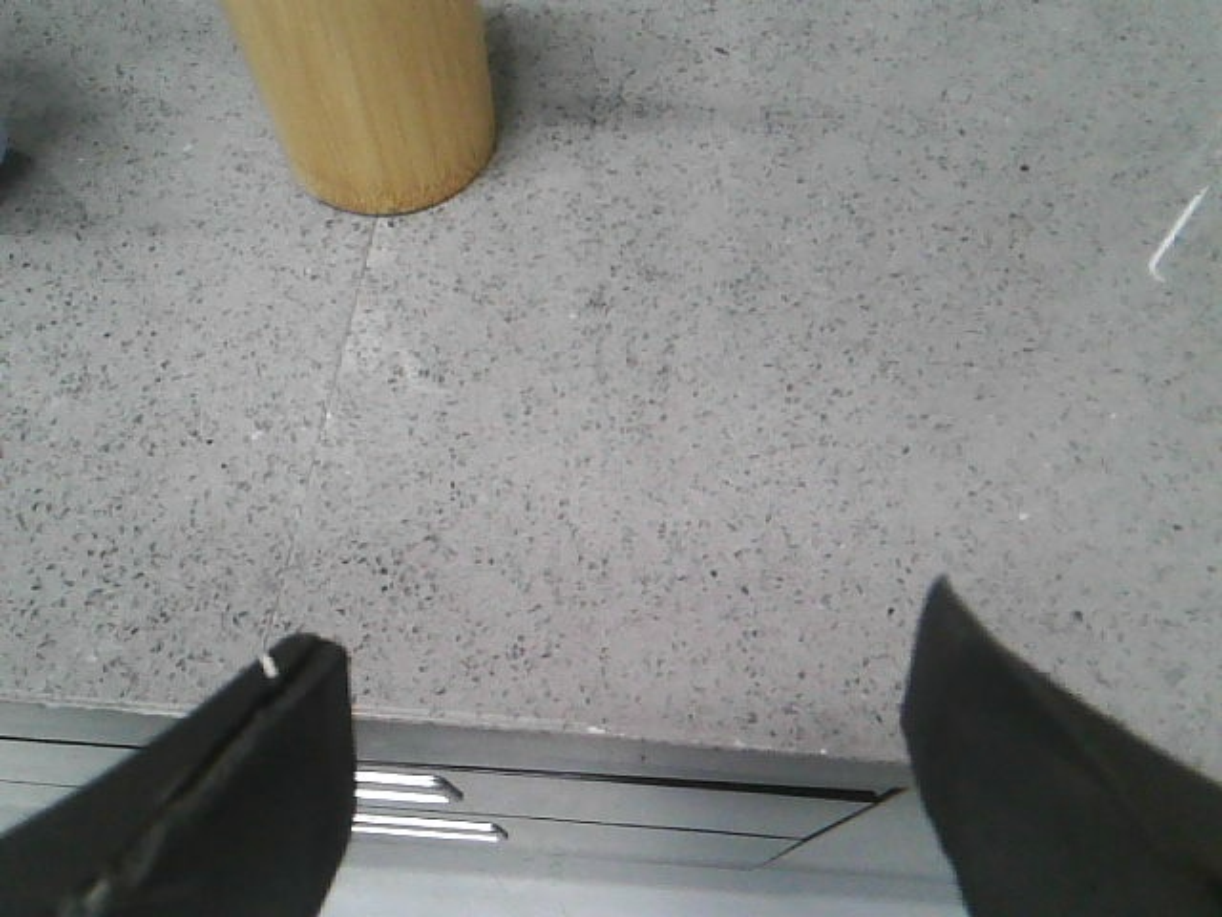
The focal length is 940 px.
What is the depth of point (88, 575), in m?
0.282
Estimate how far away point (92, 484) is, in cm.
29.6
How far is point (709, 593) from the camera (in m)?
0.276
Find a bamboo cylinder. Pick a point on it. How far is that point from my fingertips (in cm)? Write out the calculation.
Where the fingertips would meet: pixel (628, 694), depth ≈ 11.7 cm
Bamboo cylinder: pixel (375, 86), depth ≈ 29.4 cm
Forward = object depth - fingertip depth = 29.4 - 11.7 = 17.7 cm
Right of the fingertips ≈ -7.4 cm
Down from the fingertips ≈ -14.0 cm
Distance = sqrt(forward^2 + right^2 + down^2) = sqrt(17.7^2 + (-7.4)^2 + (-14.0)^2) = 23.7 cm
